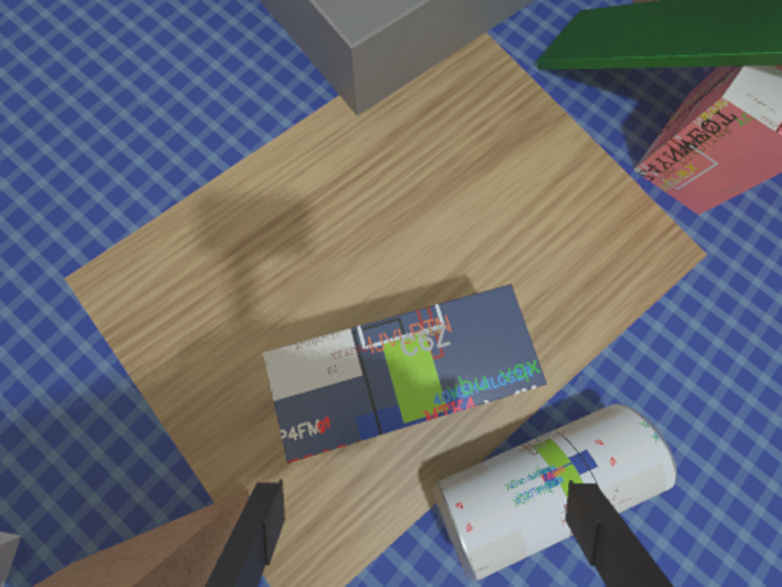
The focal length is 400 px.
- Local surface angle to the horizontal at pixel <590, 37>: 37 deg
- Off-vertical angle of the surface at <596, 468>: 74 deg
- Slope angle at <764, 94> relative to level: 0 deg
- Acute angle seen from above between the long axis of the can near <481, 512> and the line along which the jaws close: 22 deg
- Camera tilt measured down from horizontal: 78 deg
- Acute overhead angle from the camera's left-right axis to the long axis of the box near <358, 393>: 16 deg
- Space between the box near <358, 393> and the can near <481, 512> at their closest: 34 millimeters
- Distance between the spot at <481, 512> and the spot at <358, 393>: 93 millimeters
